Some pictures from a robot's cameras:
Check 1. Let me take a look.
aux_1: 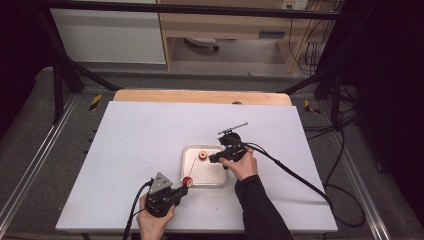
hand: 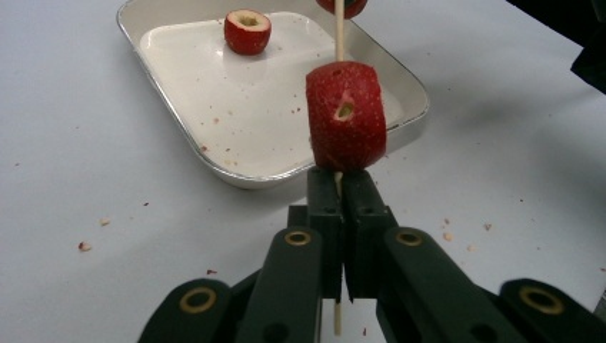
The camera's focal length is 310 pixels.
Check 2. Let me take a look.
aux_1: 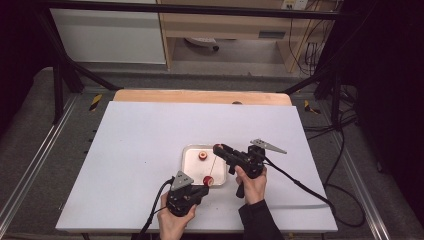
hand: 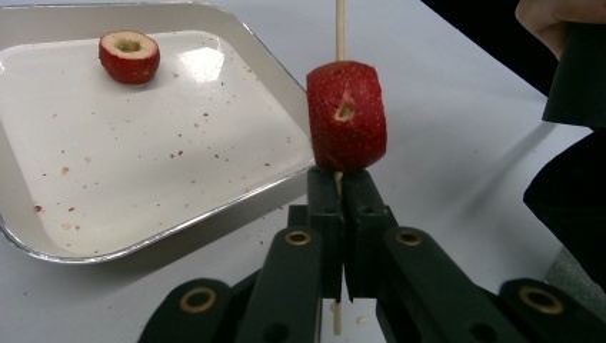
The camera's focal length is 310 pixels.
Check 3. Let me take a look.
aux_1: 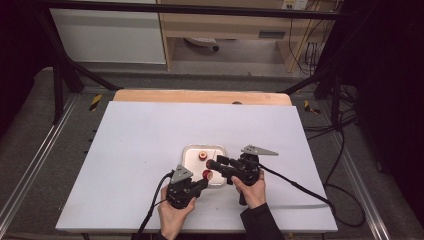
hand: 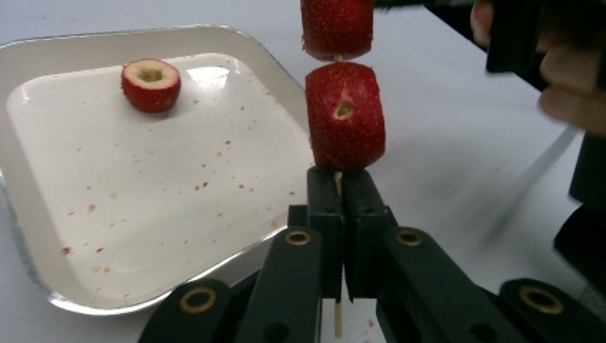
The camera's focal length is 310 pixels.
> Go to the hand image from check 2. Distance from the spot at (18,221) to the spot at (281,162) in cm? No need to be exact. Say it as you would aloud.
Eleven centimetres.
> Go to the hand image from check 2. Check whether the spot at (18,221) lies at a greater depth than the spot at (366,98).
Yes.
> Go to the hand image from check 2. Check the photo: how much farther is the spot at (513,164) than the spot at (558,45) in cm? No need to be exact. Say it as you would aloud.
Thirteen centimetres.
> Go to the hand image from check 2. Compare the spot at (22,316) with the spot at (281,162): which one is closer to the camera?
The spot at (22,316).
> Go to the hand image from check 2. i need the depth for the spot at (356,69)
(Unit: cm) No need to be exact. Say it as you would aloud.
Nine centimetres.
